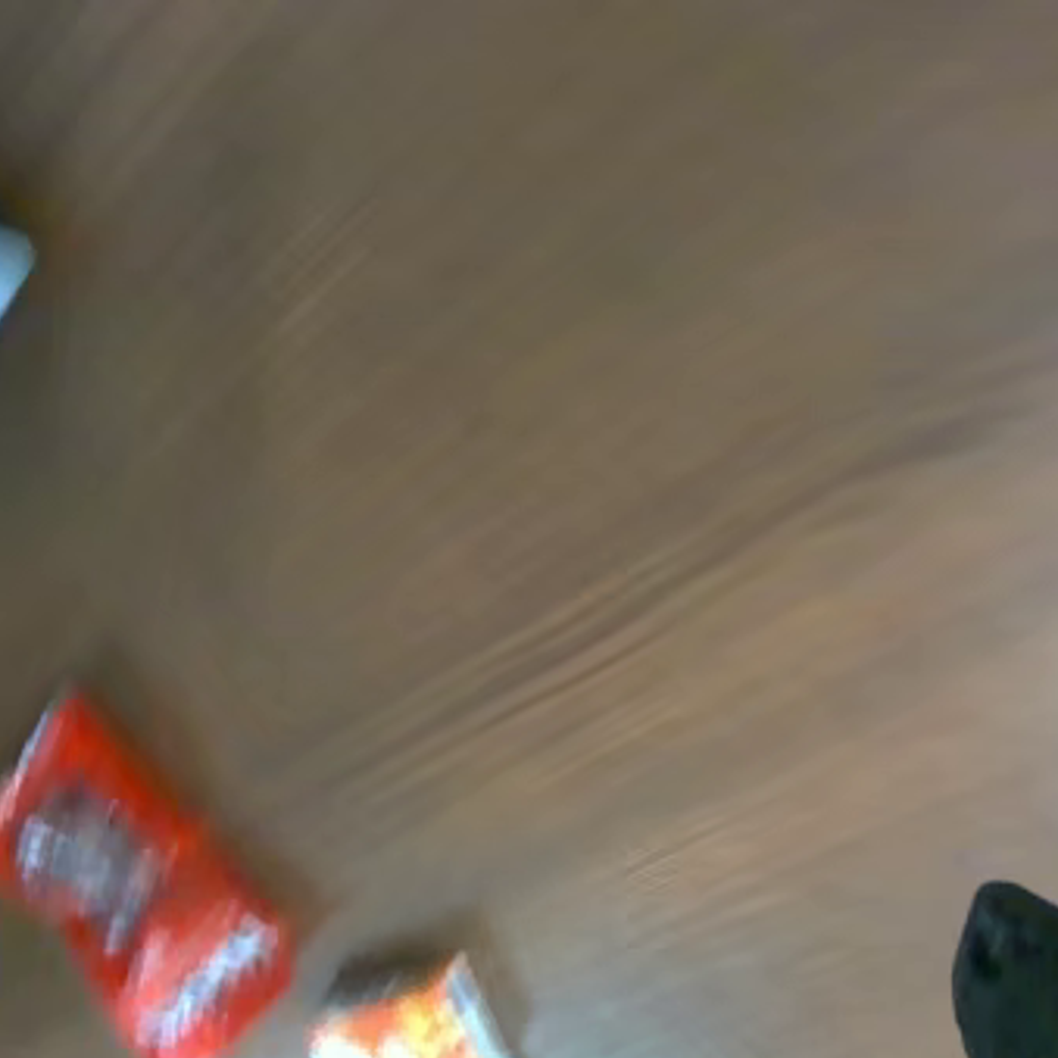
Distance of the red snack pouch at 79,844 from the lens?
0.457 metres.
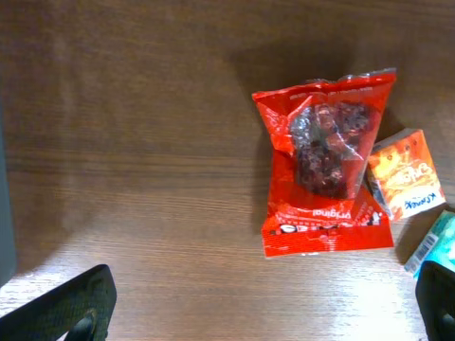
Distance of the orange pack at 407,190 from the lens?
0.277 metres.
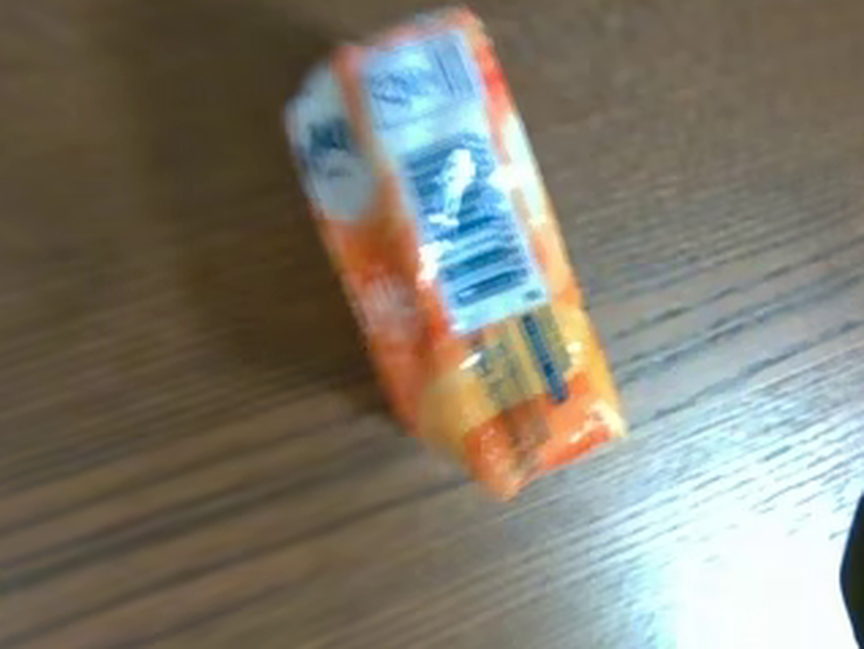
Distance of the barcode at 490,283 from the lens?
0.133 metres.
